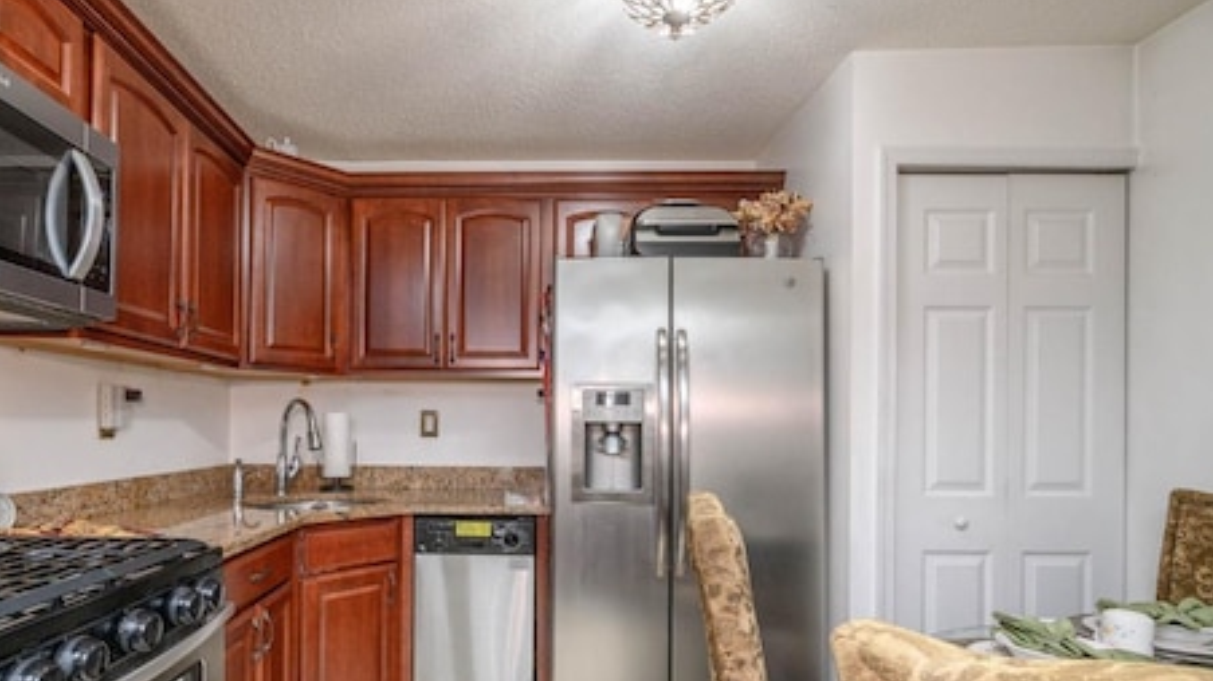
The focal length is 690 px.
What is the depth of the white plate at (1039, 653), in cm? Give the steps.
Edge pixels: (993, 634), (1074, 660)
True size ≈ 15.3 cm
Size in the image = √((1074 − 993)² + (660 − 634)²) = 85 px
Depth = focal length × true size ÷ size in the image = 690 × 15.3 ÷ 85 = 124.2 cm
